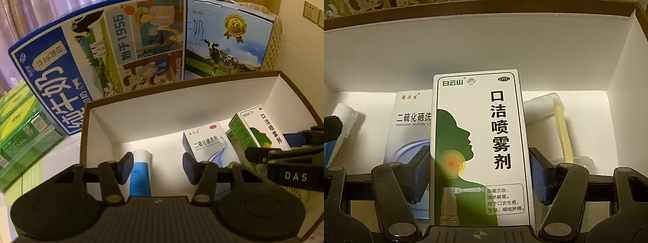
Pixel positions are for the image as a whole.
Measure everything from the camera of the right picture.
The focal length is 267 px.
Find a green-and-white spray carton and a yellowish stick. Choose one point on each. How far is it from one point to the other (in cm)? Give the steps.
Green-and-white spray carton: pixel (480, 128), depth ~ 13.6 cm
Yellowish stick: pixel (562, 128), depth ~ 23.5 cm
Difference across the image ~ 7.7 cm
Depth difference = 23.5 - 13.6 = 9.9 cm
Distance = sqrt(difference across the image**2 + depth difference**2) = sqrt(7.7**2 + 9.9**2) = 12.5 cm
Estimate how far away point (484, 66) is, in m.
0.246
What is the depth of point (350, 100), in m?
0.302
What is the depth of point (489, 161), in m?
0.127
